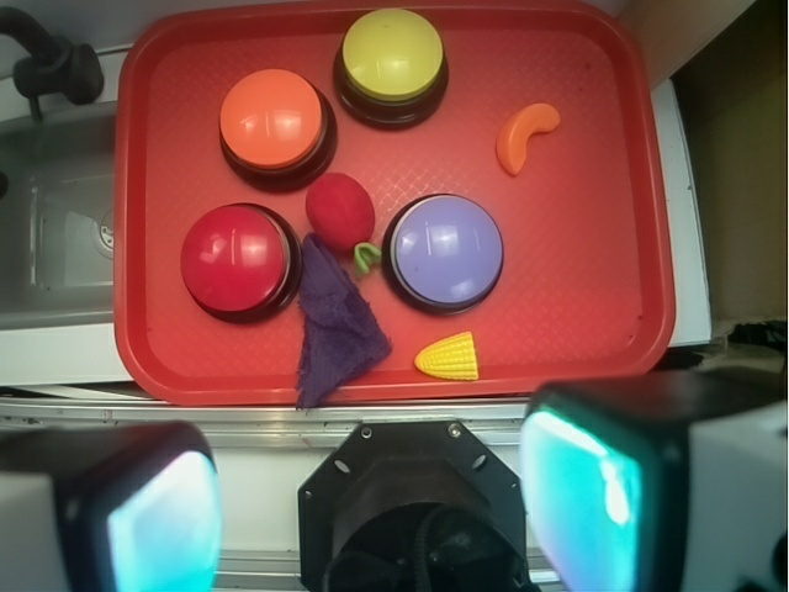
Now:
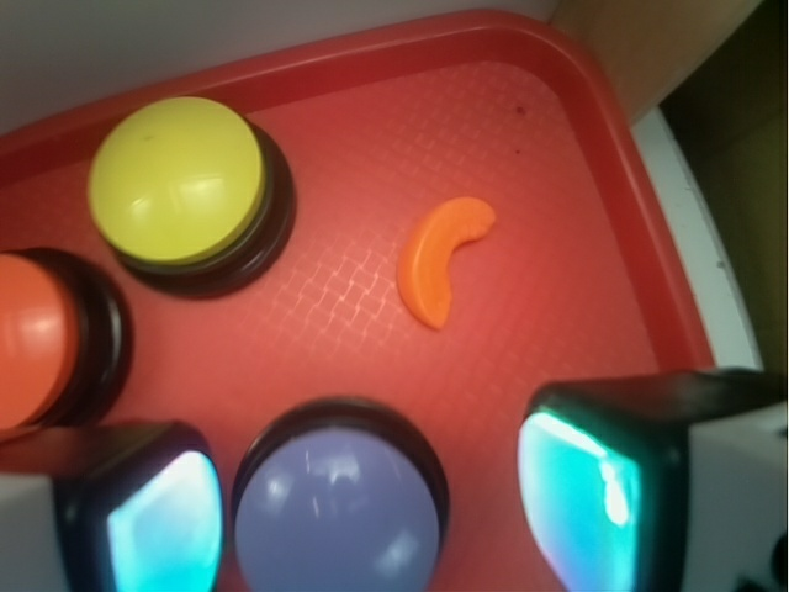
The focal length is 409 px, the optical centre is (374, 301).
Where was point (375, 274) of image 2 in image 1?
[484, 137]
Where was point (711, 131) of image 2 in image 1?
[702, 107]
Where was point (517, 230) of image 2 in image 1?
[570, 133]
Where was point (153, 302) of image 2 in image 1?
[354, 124]
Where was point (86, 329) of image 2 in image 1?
[327, 123]
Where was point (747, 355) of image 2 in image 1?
[694, 246]
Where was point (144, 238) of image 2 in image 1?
[375, 79]
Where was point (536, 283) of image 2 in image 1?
[575, 165]
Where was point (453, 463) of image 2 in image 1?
[506, 249]
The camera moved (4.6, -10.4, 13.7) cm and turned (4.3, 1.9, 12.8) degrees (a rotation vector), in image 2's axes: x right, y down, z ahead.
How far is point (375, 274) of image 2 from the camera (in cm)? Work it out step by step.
In image 1: (484, 137)
Lens distortion: small
Without the rotation = (484, 137) rotated by (-4.3, -1.9, -12.8) degrees = (433, 155)
Shift in y = 155 - 274 = -119 px
Pixels from centre = 155 - 301 = -146 px
Depth = (focal length * move down - pixels from centre * move ahead) / shift = (409 * (-10.4) - (-146) * 13.7) / (-119) = (-4253.6 - (-2000.2)) / (-119) = -2253.4 / (-119) = 18.9 cm
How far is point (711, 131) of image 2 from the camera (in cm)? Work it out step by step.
In image 1: (702, 107)
Lens distortion: too large to triangulate
Depth by eye ≈ 19.6 cm
